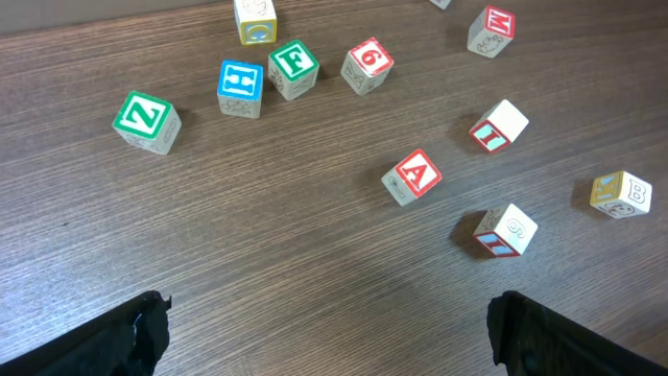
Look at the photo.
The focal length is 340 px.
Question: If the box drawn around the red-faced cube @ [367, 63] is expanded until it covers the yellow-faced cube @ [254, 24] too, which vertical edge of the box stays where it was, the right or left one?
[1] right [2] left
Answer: [1]

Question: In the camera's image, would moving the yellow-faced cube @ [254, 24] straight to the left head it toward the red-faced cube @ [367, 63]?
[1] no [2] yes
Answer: [1]

